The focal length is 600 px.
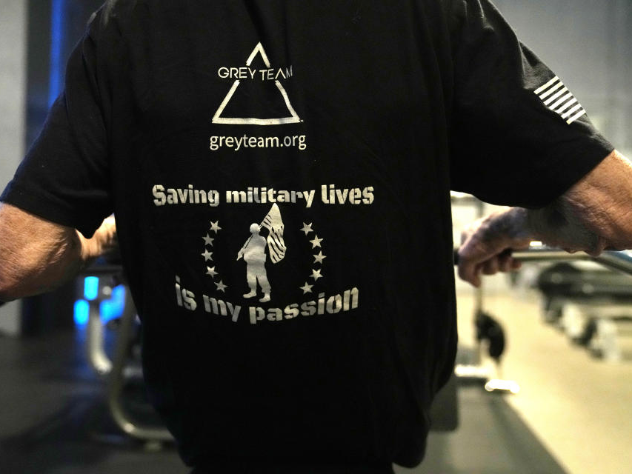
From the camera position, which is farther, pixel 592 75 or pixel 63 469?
pixel 592 75

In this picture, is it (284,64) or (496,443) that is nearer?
(284,64)

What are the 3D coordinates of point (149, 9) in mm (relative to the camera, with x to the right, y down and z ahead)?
(-172, -235, 612)

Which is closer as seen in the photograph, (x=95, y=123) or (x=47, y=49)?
(x=95, y=123)

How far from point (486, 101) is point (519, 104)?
31 mm

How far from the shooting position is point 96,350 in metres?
2.63

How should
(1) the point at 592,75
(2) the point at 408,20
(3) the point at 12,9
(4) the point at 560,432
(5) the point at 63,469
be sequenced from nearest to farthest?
(2) the point at 408,20 → (5) the point at 63,469 → (4) the point at 560,432 → (3) the point at 12,9 → (1) the point at 592,75

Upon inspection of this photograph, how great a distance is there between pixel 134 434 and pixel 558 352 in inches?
100

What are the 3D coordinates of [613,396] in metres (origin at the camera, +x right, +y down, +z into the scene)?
(1.41, 0.76, 2.85)

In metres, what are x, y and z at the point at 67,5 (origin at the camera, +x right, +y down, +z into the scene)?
(-1.65, -1.53, 3.93)

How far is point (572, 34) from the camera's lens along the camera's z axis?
4.39 m

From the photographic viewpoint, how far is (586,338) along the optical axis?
12.1ft

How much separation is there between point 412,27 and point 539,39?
3.71 metres

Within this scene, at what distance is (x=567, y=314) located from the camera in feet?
13.1

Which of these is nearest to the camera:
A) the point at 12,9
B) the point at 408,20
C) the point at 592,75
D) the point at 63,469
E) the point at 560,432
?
the point at 408,20

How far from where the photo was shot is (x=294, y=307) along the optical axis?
1.99ft

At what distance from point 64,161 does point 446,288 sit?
421mm

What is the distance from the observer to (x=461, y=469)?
6.82ft

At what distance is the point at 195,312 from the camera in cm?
63

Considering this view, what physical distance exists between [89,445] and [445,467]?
4.29ft

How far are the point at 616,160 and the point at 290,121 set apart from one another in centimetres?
32

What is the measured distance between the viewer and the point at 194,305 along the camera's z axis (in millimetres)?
625

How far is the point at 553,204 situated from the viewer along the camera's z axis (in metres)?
0.62
